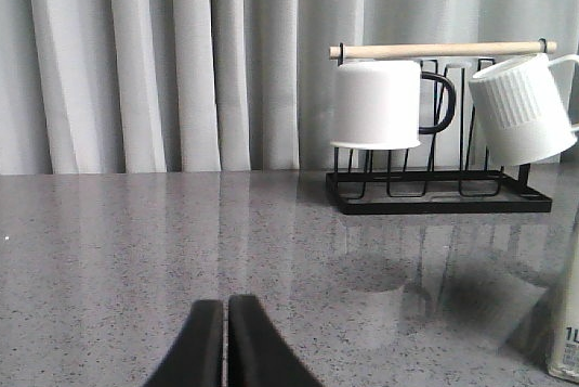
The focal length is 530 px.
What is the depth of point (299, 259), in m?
0.477
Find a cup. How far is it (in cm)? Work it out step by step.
Position in the image: (522, 117)
Endpoints: (521, 57), (544, 157)
Span in the image = √((544 − 521)² + (157 − 57)²) = 103 px
Real span ≈ 10.4 cm
Distance from the camera = focal length × real span / span in the image = 530 × 10.4 / 103 = 53.5 cm
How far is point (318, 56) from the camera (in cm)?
76.9
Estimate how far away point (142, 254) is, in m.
0.495
